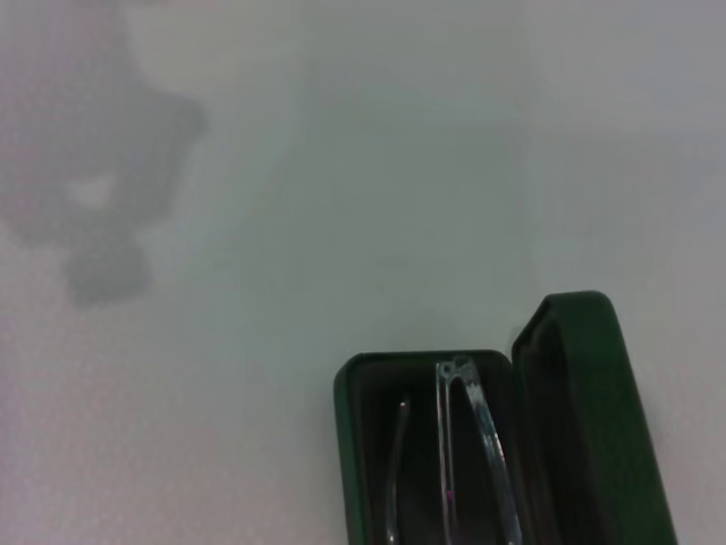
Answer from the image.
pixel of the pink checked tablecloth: not found
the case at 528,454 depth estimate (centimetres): 24
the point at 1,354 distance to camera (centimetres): 23
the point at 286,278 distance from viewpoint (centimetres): 26
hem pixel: hem not visible
